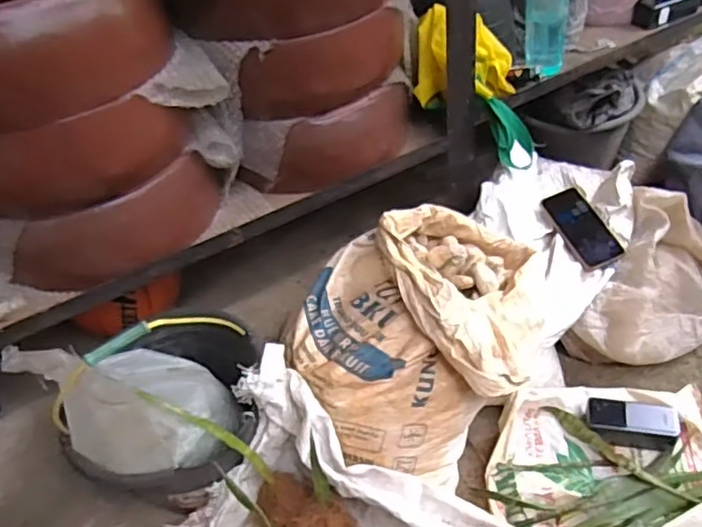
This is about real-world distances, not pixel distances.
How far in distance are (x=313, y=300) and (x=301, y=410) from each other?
164 millimetres

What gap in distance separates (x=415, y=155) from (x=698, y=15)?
29.18 inches

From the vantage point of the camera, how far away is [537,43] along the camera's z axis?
1052 mm

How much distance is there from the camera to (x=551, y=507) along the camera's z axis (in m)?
0.821

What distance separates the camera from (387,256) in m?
0.842

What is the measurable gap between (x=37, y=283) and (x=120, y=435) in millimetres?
235

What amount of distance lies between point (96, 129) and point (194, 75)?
5.23 inches

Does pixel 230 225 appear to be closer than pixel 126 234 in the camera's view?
No

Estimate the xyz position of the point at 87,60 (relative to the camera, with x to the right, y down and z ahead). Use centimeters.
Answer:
(-29.2, -22.6, 70.3)

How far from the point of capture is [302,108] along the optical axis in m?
0.866

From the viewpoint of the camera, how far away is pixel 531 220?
1.033 metres

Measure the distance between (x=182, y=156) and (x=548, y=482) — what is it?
683mm

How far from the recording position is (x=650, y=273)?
97.9cm

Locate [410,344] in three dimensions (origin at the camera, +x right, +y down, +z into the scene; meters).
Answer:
(0.079, 0.106, 0.780)

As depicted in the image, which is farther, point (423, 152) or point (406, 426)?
point (423, 152)

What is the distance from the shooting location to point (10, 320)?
2.570ft

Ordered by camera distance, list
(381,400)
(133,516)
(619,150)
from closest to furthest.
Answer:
1. (381,400)
2. (133,516)
3. (619,150)

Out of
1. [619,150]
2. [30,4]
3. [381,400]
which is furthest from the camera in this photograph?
[619,150]

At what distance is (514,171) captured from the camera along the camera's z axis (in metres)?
1.079

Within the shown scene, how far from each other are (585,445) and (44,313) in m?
0.776

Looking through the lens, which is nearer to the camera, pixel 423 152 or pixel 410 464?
pixel 410 464

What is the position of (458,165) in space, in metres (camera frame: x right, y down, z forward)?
(0.179, -0.162, 0.992)

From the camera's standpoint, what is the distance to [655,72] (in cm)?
121.0
